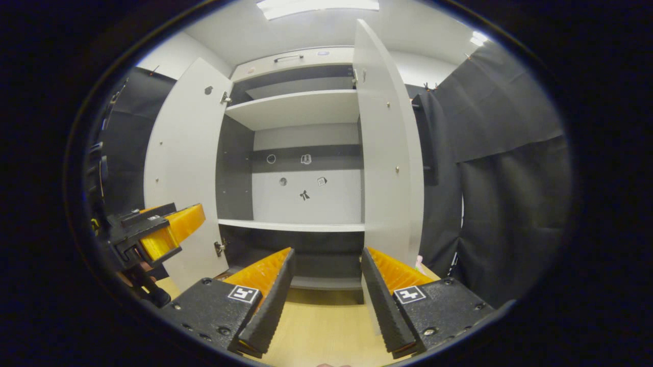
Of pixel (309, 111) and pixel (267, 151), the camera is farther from pixel (267, 151).
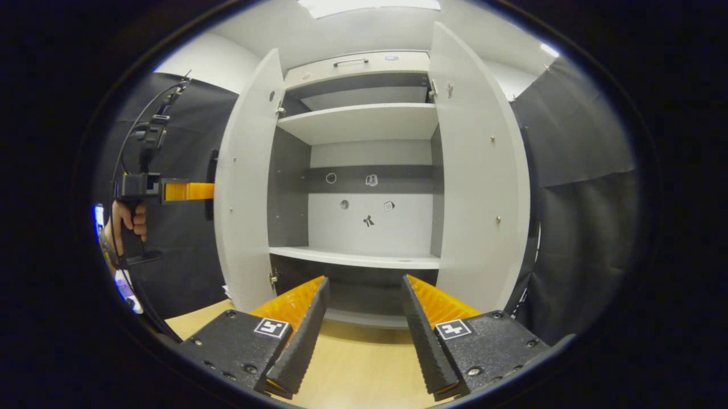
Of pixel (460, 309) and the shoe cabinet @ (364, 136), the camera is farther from the shoe cabinet @ (364, 136).
